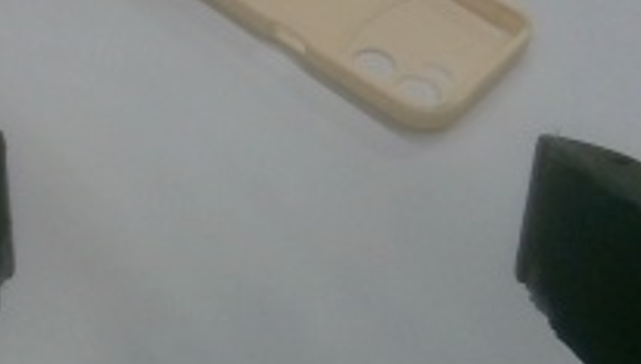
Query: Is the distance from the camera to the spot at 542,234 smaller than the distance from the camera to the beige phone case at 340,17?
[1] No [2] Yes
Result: 2
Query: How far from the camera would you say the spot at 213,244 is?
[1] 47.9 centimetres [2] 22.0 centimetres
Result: 2
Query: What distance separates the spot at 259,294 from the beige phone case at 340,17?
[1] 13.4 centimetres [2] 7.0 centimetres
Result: 1
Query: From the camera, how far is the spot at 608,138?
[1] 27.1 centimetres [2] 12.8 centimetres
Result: 1
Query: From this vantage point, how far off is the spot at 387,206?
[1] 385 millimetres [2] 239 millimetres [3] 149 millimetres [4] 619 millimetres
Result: 2
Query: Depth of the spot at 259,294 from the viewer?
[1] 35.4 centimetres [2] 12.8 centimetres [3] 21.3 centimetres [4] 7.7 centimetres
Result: 3
